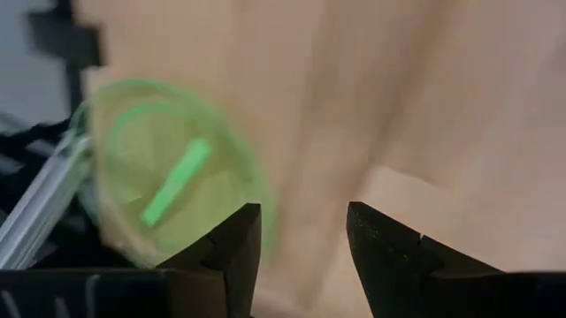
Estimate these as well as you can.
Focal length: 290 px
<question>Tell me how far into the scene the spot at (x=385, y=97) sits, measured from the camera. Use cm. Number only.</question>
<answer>12.6</answer>
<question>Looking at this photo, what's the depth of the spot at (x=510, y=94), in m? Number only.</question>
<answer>0.110</answer>
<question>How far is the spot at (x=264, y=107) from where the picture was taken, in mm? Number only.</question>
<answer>147</answer>
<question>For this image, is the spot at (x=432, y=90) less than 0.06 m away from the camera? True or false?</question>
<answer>False</answer>
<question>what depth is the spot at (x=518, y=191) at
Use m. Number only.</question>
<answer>0.122</answer>
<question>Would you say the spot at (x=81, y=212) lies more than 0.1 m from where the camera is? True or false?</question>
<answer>True</answer>
